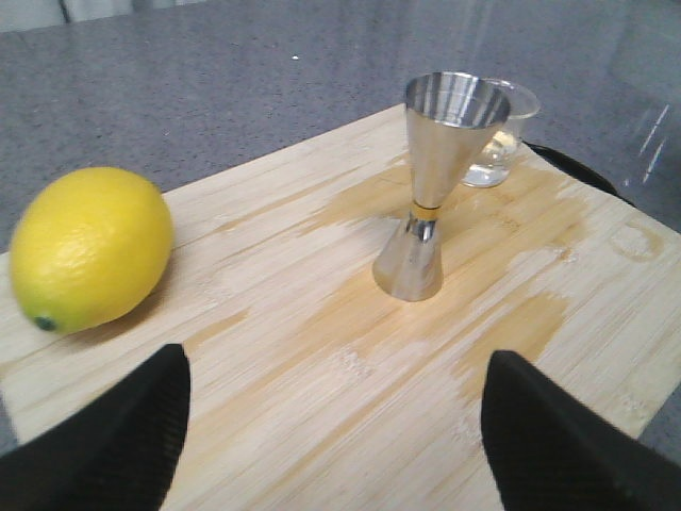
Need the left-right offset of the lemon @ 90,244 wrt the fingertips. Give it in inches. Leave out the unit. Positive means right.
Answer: -4.1
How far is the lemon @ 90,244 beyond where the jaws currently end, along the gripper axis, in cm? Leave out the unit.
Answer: 11.0
